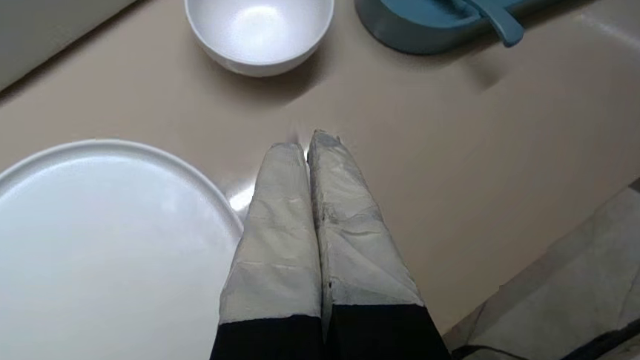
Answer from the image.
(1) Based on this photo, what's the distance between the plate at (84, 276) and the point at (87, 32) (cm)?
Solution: 21.0 cm.
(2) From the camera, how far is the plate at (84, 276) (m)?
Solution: 0.352 m.
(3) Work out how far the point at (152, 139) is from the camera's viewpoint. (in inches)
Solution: 15.4 in.
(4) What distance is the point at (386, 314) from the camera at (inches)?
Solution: 3.3 in.
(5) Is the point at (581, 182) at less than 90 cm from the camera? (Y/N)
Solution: Y.
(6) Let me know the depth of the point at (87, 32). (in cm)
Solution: 40.1 cm.
